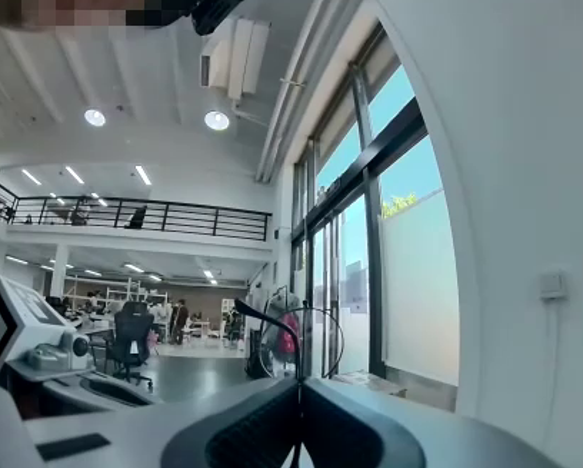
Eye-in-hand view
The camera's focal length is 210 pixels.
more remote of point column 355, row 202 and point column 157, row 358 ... Point column 157, row 358
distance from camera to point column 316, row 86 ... 3.40 meters
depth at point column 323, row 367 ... 2.41 meters
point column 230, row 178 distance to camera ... 5.80 meters
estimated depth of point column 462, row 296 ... 0.71 meters
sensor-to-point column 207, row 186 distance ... 5.60 meters
